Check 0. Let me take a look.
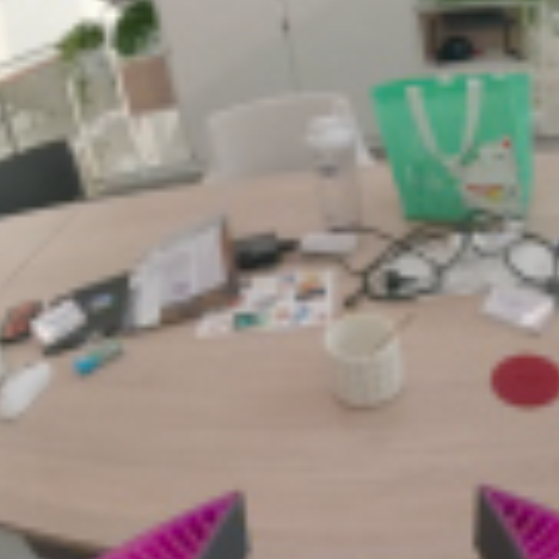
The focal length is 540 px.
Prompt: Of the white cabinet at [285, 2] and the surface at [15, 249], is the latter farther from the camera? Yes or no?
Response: no

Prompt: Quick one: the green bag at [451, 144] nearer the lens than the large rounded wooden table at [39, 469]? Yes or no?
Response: no

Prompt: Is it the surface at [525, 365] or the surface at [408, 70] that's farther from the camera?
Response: the surface at [408, 70]

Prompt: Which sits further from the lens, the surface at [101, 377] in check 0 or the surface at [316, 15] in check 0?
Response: the surface at [316, 15] in check 0

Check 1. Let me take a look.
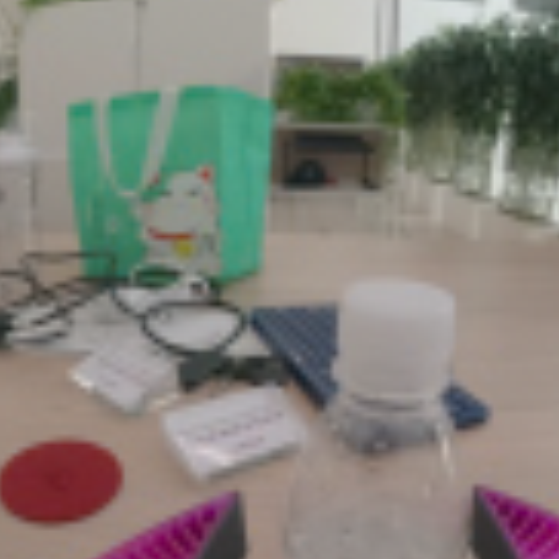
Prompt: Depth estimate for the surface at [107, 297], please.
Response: approx. 62.5 centimetres

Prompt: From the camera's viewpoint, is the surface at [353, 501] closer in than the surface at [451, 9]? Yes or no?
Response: yes

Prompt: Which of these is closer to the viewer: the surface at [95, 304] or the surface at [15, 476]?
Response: the surface at [15, 476]

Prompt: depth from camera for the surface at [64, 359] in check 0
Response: approx. 81.3 centimetres

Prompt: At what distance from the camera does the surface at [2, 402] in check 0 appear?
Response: approx. 70.2 centimetres

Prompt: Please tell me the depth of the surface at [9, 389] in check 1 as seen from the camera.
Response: approx. 41.5 centimetres

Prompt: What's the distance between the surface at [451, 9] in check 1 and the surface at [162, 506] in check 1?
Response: approx. 710.2 centimetres

